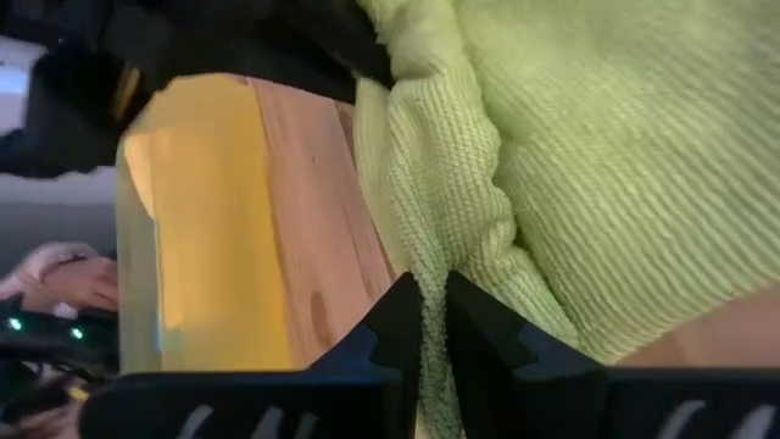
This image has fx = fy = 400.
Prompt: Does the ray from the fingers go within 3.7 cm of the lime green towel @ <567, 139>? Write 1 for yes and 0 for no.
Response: 0

